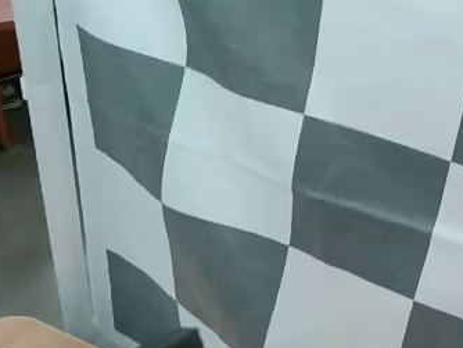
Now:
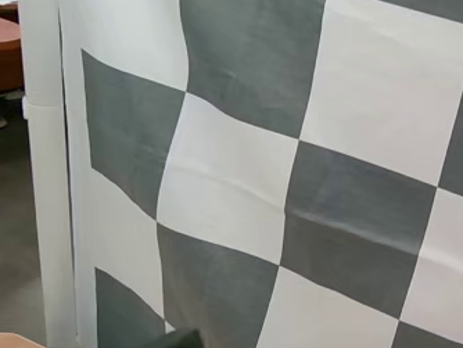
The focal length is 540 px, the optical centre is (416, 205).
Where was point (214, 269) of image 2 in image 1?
[223, 250]
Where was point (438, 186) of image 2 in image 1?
[452, 161]
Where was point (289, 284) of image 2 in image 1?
[299, 265]
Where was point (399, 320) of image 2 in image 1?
[414, 301]
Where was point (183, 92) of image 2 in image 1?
[183, 67]
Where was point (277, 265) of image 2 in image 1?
[287, 245]
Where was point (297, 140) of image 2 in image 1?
[302, 115]
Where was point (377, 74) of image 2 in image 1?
[384, 42]
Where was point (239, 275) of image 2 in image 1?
[248, 256]
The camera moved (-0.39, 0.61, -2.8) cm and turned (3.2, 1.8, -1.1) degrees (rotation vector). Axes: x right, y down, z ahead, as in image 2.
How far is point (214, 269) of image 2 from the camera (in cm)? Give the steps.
Match in image 1: (223, 250)
Lens distortion: small
Without the rotation = (223, 250) rotated by (-3.2, -1.8, 1.1) degrees = (201, 277)
Parallax in x = 201 - 214 = -13 px
Pixels from centre = 201 - 416 = -215 px
Depth = (focal length * move right - pixels from centre * move ahead) / parallax = (540 * (-0.39) - (-215) * (-2.8)) / (-13) = (-210.6 - 602) / (-13) = -812.6 / (-13) = 62.5 cm
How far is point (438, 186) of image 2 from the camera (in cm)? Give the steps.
Match in image 1: (452, 161)
Lens distortion: small
Without the rotation = (452, 161) rotated by (-3.2, -1.8, 1.1) degrees = (435, 192)
Parallax in y = 192 - 186 = 6 px, too small to triangulate
Depth: about 51.9 cm
